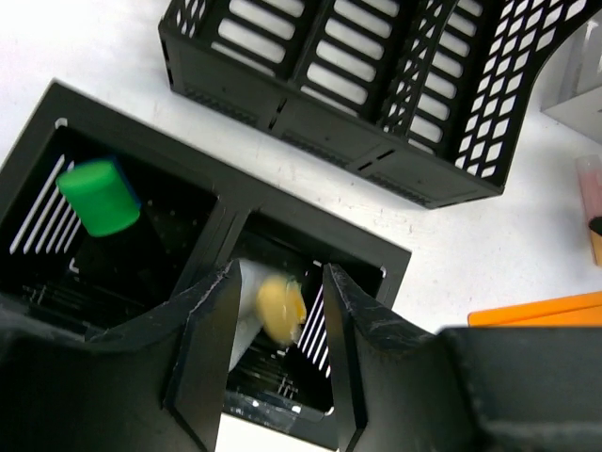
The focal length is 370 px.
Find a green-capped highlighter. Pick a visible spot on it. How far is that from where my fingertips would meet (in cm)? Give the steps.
Where the fingertips would meet: at (280, 271), depth ≈ 14.9 cm
Green-capped highlighter: at (99, 195), depth ≈ 17.4 cm
Forward = object depth - fingertip depth = 17.4 - 14.9 = 2.5 cm
Right of the fingertips ≈ -8.7 cm
Down from the fingertips ≈ -3.3 cm
Distance = sqrt(forward^2 + right^2 + down^2) = sqrt(2.5^2 + (-8.7)^2 + (-3.3)^2) = 9.6 cm
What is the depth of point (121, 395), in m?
0.053
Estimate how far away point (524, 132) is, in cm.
37.5
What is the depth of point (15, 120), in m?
0.272
